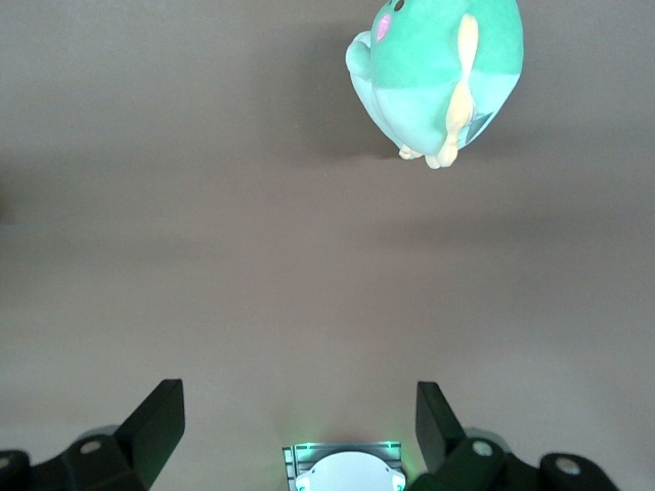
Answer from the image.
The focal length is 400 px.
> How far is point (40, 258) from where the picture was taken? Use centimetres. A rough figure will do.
50
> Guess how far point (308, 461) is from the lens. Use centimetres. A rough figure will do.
67
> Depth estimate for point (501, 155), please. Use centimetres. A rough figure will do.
45
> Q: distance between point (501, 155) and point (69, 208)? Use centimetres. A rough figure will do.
51
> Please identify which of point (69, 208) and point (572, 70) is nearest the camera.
point (572, 70)
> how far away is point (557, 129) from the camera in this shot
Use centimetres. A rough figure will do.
43
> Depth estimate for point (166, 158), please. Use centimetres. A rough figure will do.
45
